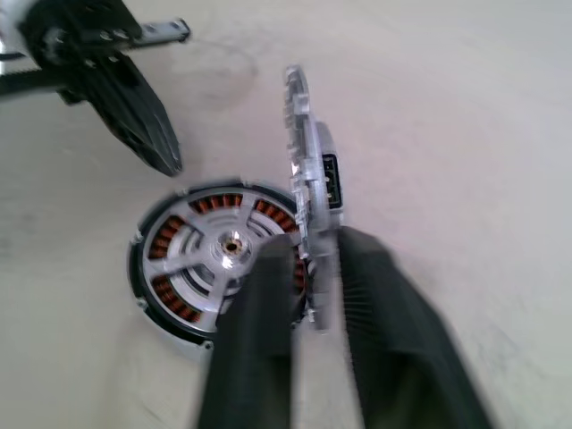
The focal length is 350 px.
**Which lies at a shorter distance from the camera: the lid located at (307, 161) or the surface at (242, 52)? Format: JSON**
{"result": "lid located at (307, 161)"}

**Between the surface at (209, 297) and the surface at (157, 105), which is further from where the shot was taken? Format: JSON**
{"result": "surface at (157, 105)"}

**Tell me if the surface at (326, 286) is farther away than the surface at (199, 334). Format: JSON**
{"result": false}

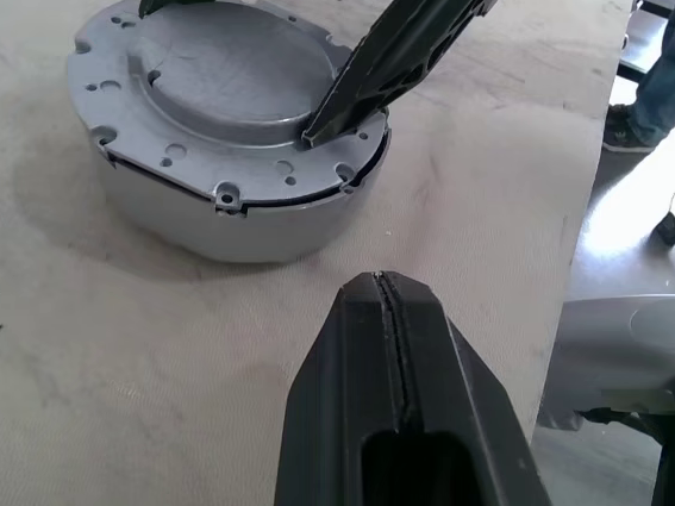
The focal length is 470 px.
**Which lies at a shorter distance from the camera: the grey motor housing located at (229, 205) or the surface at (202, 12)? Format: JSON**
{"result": "grey motor housing located at (229, 205)"}

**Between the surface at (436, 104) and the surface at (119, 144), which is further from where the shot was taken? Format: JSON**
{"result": "surface at (436, 104)"}

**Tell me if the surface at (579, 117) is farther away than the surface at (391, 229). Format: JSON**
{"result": true}

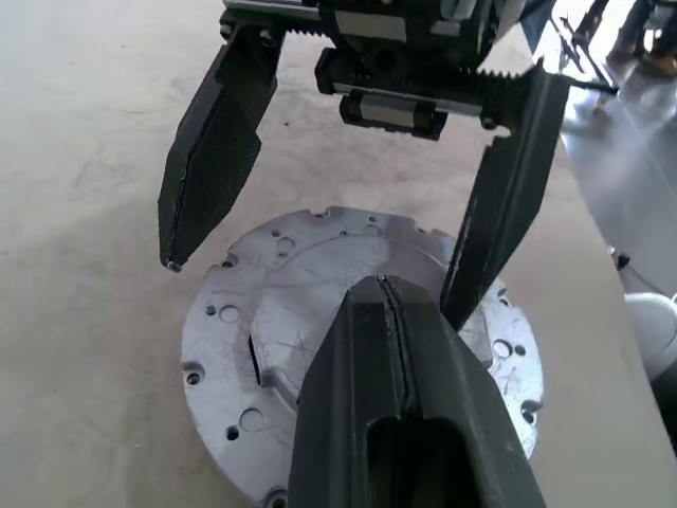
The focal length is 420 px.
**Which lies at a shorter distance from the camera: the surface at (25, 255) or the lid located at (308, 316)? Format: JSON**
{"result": "lid located at (308, 316)"}

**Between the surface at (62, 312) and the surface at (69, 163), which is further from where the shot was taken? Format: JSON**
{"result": "surface at (69, 163)"}

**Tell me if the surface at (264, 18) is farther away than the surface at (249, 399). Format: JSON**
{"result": true}

